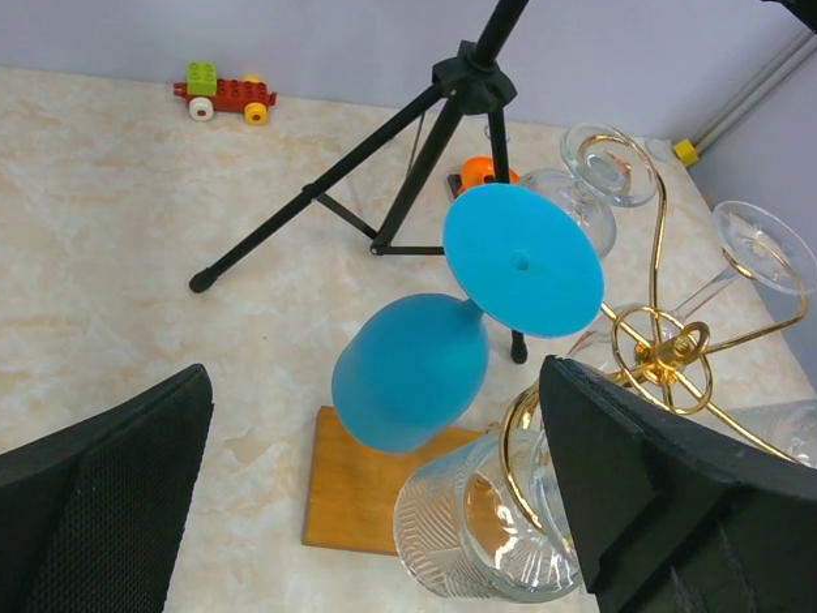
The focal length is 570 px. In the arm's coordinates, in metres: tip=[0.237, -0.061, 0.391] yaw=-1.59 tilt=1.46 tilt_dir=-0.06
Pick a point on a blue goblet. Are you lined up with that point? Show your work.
Blue goblet: pixel (521, 254)
Going straight down, the gripper lands at: (242, 572)
Gap right in the image ≈ 0.072 m
Gap up in the image ≈ 0.081 m
Image right, in the arm's axes = (cos(yaw), sin(yaw)) = (cos(-1.59), sin(-1.59)) = (-0.019, -1.000)
Image up, in the arm's axes = (-sin(yaw), cos(yaw)) = (1.000, -0.019)
Move = gap right · image right + gap up · image up = 0.072 · (-0.019, -1.000) + 0.081 · (1.000, -0.019) = (0.080, -0.074) m
Target = tip + move = (0.237, -0.061) + (0.080, -0.074) = (0.317, -0.135) m
Distance to move = √(0.080² + (-0.074)²) = 0.109 m
Lined up (within 0.02 m)? 0.109 ≥ 0.02, so no
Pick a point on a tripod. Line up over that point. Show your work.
Tripod: pixel (471, 81)
Going straight down, the gripper lands at: (242, 572)
Gap right in the image ≈ 0.102 m
Gap up in the image ≈ 0.307 m
Image right, in the arm's axes = (cos(yaw), sin(yaw)) = (cos(-1.59), sin(-1.59)) = (-0.019, -1.000)
Image up, in the arm's axes = (-sin(yaw), cos(yaw)) = (1.000, -0.019)
Move = gap right · image right + gap up · image up = 0.102 · (-0.019, -1.000) + 0.307 · (1.000, -0.019) = (0.305, -0.108) m
Target = tip + move = (0.237, -0.061) + (0.305, -0.108) = (0.542, -0.169) m
Distance to move = √(0.305² + (-0.108)²) = 0.324 m
Lined up before the move (within 0.02 m)? 0.324 ≥ 0.02, so no
